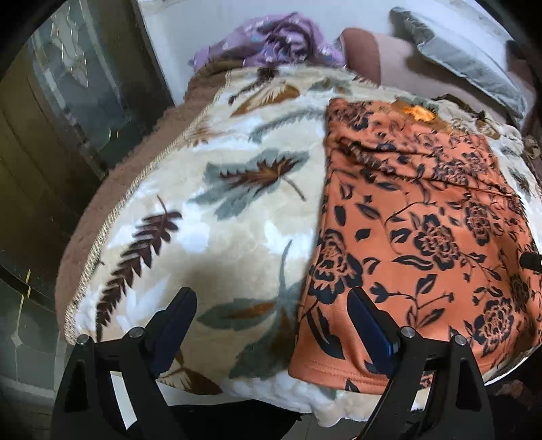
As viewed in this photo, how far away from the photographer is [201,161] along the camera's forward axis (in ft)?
1.002

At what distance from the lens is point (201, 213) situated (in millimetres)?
240

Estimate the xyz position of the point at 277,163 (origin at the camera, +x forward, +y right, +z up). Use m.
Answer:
(0.272, 0.009, 0.095)

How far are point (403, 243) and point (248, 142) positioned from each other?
0.275 metres

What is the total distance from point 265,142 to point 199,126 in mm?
183

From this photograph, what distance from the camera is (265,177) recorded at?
0.258m

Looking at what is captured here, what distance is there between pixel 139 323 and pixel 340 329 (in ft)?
0.684

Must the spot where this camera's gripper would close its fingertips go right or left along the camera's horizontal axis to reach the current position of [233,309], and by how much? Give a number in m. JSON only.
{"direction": "left", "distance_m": 0.033}

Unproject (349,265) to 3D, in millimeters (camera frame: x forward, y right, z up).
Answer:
(174, 71, -29)

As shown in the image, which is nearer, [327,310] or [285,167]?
[327,310]

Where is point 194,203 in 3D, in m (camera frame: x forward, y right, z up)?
(0.250, -0.096, 0.037)

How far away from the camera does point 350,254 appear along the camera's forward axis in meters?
0.183

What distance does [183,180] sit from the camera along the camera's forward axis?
0.283 m

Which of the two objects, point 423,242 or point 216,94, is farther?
point 216,94

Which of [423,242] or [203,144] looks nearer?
[423,242]

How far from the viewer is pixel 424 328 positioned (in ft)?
0.436

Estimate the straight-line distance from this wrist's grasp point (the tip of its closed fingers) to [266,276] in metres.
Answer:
0.063

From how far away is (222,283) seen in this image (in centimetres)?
19.4

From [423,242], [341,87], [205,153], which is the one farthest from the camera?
[341,87]

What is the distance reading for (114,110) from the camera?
1.819ft

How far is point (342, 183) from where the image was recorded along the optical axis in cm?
23.6

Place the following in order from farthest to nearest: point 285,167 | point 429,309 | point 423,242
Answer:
point 285,167 > point 423,242 > point 429,309

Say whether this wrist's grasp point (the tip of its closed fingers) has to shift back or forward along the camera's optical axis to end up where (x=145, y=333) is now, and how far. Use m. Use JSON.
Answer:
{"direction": "back", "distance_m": 0.064}

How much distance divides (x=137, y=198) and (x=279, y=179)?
0.736ft

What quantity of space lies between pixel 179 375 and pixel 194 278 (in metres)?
0.104

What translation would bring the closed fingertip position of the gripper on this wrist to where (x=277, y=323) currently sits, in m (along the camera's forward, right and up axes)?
(0.038, 0.006, -0.044)

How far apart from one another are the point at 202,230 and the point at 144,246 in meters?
0.084
